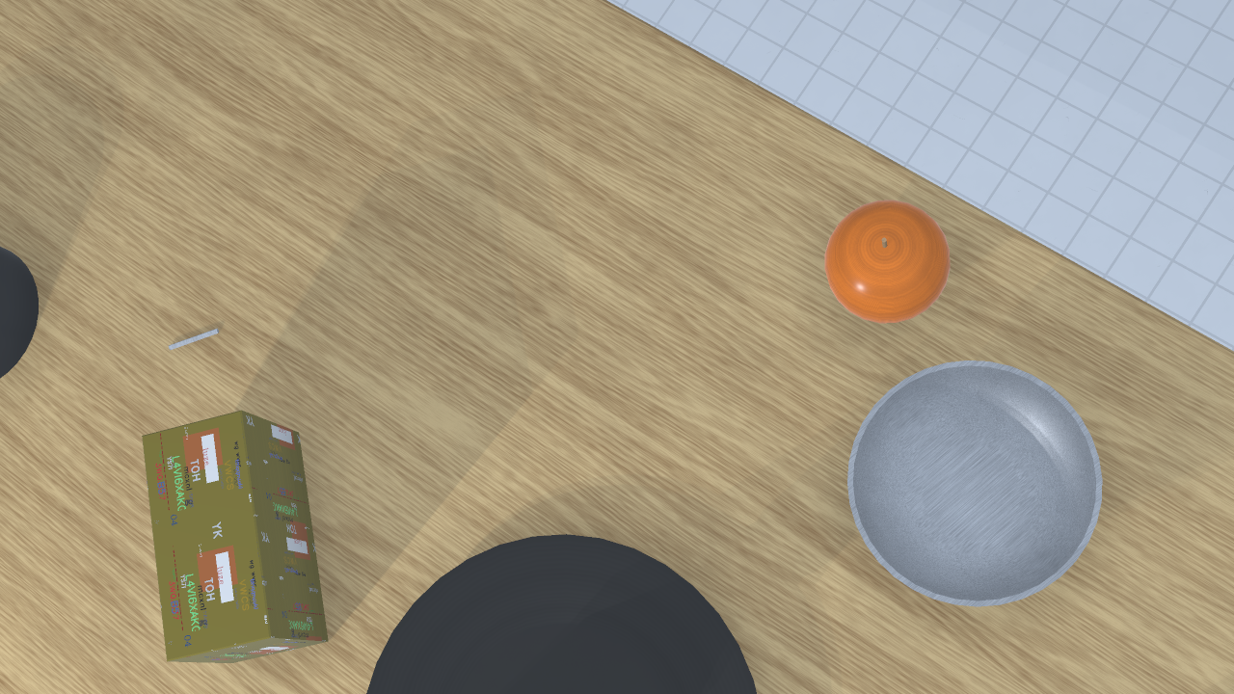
[request] What's the depth of the box at pixel x=232, y=540 in this frame? Report lengths in m. Just the number.
[reply] 0.804
[request] What's the depth of pixel x=1017, y=477 in this frame? Report lengths in m. Just the number.
[reply] 0.791
[request] What's the depth of pixel x=887, y=685 in this frame? Report lengths in m. Just the number.
[reply] 0.786
[request] What's the depth of the bowl at pixel x=975, y=483 in this frame? Report lengths in m. Just the number.
[reply] 0.796
[request] What's the depth of pixel x=600, y=495 in this frame? Report lengths in m. Just the number.
[reply] 0.845
[request] What's the depth of pixel x=593, y=625 in this frame? Report lengths in m. Just the number.
[reply] 0.824
[request] Pixel x=560, y=654 — depth? Report lengths in m. Just the number.
[reply] 0.825
[request] Estimate the camera's range to pixel x=165, y=590. Report lengths in m. Just the number.
[reply] 0.806
